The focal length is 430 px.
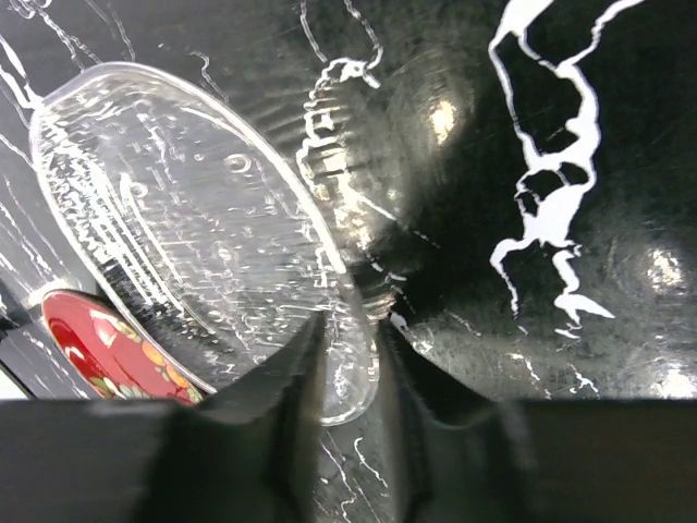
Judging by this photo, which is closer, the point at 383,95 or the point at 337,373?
the point at 383,95

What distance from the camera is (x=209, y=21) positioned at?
0.372ft

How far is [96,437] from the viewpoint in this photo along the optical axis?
0.032 metres

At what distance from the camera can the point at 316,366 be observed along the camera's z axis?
119 mm

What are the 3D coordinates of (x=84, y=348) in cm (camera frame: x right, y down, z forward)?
(-18.5, 5.6, 29.0)

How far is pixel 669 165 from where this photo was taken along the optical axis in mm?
82

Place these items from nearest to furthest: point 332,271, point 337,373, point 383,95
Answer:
point 383,95
point 332,271
point 337,373

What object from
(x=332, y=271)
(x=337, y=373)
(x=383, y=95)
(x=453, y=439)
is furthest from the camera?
(x=337, y=373)

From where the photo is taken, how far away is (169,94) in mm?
136

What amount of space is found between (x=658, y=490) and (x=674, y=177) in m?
0.076

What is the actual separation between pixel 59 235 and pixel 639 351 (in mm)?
278

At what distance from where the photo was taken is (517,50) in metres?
0.084

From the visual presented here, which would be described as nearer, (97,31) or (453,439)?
(453,439)

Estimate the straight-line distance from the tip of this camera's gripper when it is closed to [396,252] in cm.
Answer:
3.5

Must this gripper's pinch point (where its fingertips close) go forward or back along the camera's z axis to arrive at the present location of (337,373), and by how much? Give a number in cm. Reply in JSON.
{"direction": "forward", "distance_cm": 3.3}

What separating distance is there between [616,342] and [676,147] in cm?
5.2

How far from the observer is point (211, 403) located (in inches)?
2.86

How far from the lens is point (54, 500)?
1.16 inches

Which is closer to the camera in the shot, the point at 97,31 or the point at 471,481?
the point at 471,481

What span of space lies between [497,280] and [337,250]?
0.168ft

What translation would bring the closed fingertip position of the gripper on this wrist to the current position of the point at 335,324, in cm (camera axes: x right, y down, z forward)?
(-0.5, 0.3, 1.4)

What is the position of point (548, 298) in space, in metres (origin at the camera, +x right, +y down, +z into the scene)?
(0.052, 0.008, 0.112)

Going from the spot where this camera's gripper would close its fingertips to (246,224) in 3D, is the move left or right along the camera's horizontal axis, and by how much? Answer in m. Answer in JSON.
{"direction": "left", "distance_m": 0.037}

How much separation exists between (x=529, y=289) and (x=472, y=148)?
0.041m

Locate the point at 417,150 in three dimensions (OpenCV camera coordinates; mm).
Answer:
(16, -29, 106)

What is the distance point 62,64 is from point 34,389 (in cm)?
57.7

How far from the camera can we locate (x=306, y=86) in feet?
0.364
